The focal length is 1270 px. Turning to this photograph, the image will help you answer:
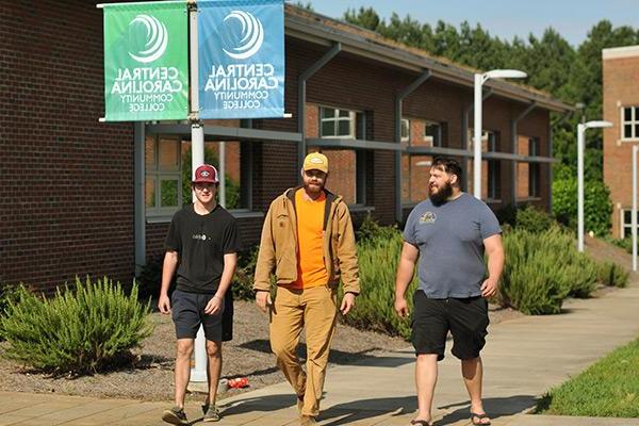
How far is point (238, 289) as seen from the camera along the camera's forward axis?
19547 mm

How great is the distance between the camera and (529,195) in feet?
155

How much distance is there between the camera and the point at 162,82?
12.3 m

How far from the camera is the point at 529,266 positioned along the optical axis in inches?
933

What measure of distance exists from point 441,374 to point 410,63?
1768 centimetres

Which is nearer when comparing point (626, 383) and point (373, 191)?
point (626, 383)

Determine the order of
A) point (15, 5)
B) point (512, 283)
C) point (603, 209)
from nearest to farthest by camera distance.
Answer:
point (15, 5), point (512, 283), point (603, 209)

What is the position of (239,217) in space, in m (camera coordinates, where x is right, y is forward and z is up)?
(-1.48, 23.41, -0.09)

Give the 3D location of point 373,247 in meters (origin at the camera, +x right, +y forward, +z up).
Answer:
(0.99, 23.45, -0.64)

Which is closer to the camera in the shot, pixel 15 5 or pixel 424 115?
pixel 15 5

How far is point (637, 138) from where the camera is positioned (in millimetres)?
60375

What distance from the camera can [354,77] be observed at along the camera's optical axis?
2886 cm

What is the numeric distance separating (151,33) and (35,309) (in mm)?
3134

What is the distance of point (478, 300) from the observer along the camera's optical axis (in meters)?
9.38

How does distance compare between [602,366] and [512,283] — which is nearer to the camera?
[602,366]

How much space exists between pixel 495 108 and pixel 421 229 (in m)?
32.2

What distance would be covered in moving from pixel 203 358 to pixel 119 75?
9.60 ft

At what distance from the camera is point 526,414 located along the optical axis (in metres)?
10.3

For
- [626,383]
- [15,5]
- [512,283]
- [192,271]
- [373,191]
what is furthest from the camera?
[373,191]

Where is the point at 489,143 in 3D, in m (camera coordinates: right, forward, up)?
(5.62, 42.03, 2.31)

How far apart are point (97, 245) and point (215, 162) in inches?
253

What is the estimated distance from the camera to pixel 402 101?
31.9m

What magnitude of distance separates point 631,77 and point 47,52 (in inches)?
1856
